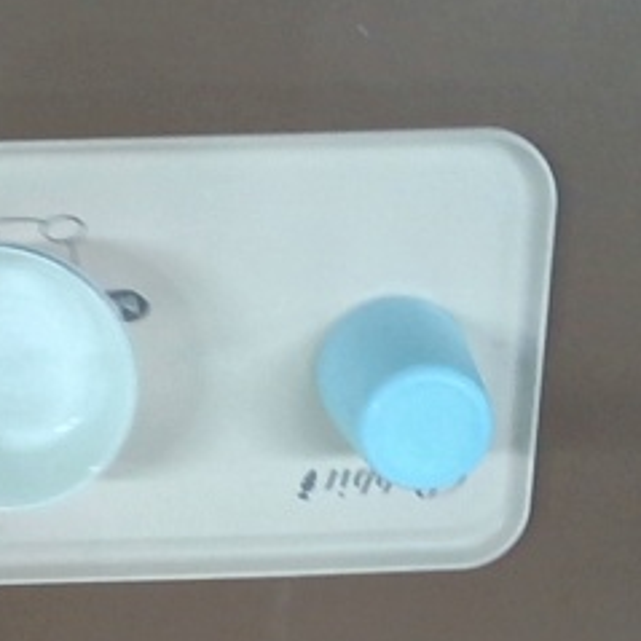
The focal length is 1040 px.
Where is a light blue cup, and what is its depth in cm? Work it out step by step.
Pixel: (395, 368)
Endpoints: (340, 428), (474, 361)
Apparent size = √((474 - 340)² + (428 - 361)²) = 150 px
True size ≈ 6.3 cm
Depth = focal length · true size / apparent size = 1040 · 6.3 / 150 = 43.7 cm
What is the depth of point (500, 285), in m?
0.493
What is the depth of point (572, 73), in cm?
46.1
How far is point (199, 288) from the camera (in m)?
0.491
